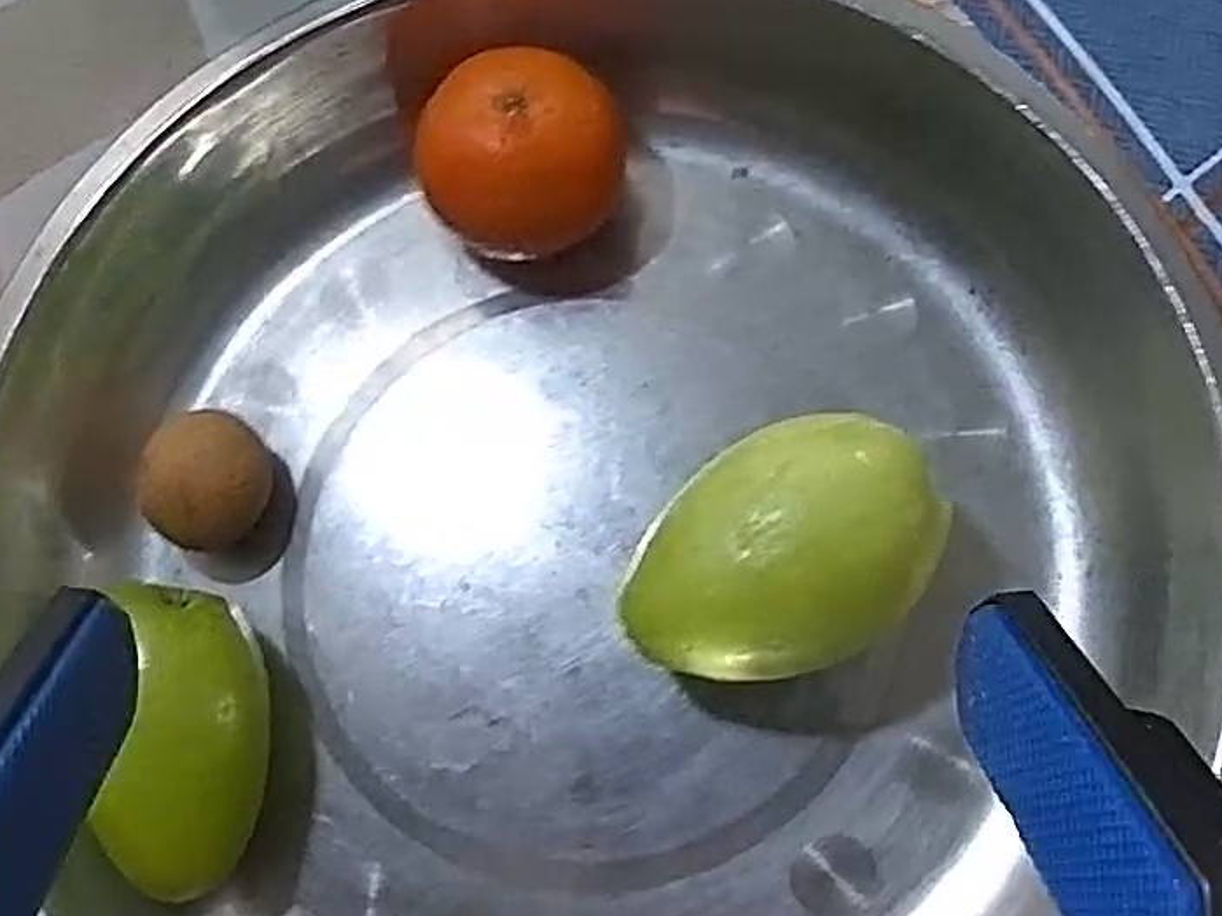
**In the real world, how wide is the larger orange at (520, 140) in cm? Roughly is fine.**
4

